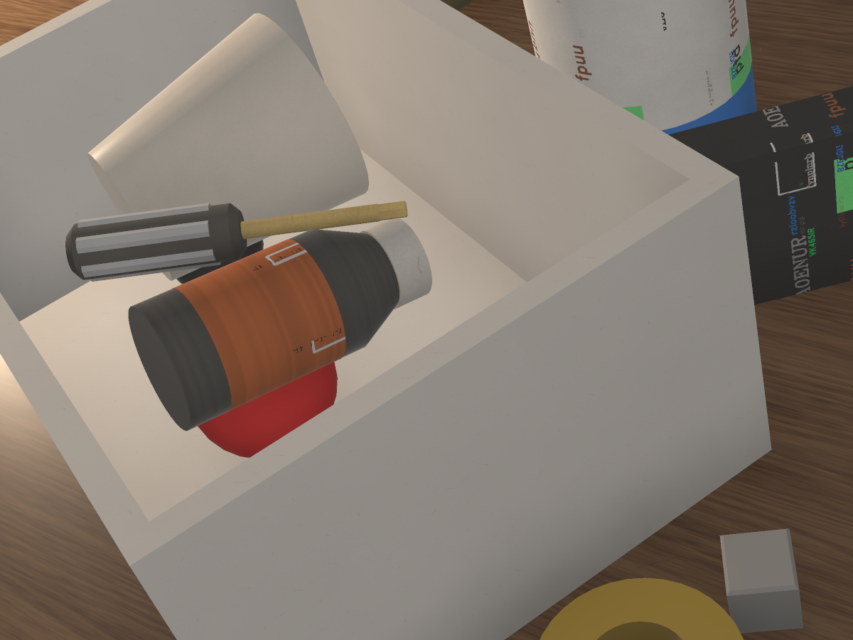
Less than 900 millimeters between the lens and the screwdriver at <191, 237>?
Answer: Yes.
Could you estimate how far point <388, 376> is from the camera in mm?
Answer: 371 millimeters.
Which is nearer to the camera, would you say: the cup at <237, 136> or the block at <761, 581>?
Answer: The block.
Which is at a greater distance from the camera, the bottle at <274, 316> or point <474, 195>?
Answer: Point <474, 195>.
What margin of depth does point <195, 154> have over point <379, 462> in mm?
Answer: 142 millimeters.
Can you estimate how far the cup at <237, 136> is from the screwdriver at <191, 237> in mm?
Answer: 56 millimeters.
